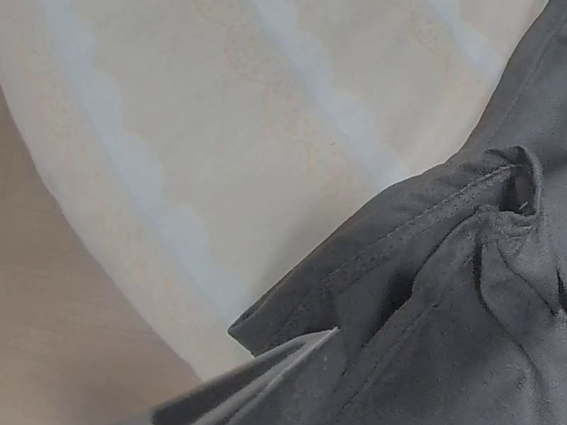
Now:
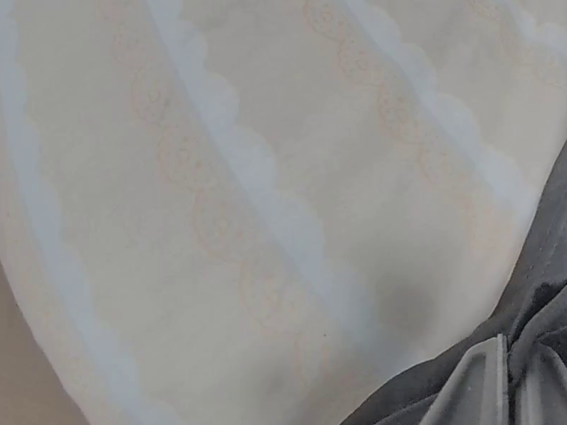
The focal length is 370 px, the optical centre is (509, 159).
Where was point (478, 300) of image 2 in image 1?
[453, 133]
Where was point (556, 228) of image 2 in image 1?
[517, 89]
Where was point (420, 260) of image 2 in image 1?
[410, 97]
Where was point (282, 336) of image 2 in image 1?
[296, 144]
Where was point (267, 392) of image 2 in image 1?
[280, 191]
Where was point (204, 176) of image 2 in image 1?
[236, 15]
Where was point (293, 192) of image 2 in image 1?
[311, 34]
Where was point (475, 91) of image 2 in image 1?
out of view
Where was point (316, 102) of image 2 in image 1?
out of view
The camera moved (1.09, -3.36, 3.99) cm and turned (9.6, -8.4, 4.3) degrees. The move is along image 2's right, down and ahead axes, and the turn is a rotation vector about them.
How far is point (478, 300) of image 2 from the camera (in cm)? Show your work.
Match in image 1: (453, 133)
Lens distortion: small
Corrected for the turn = (453, 133) rotated by (-9.6, 8.4, -4.3) degrees = (508, 197)
Parallax in y = 197 - 300 = -103 px
Pixels from centre = 197 - 159 = 38 px
Depth = (focal length * move down - pixels from centre * move ahead) / parallax = (370 * (-3.36) - 38 * 3.99) / (-103) = (-1243.2 - 151.62) / (-103) = -1394.82 / (-103) = 13.5 cm
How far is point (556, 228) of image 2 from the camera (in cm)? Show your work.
Match in image 1: (517, 89)
Lens distortion: small
Corrected for the turn = (517, 89) rotated by (-9.6, 8.4, -4.3) degrees = (568, 149)
Parallax in y = 149 - 228 = -79 px
Pixels from centre = 149 - 159 = -10 px
Depth = (focal length * move down - pixels from centre * move ahead) / parallax = (370 * (-3.36) - (-10) * 3.99) / (-79) = (-1243.2 - (-39.9)) / (-79) = -1203.3 / (-79) = 15.2 cm
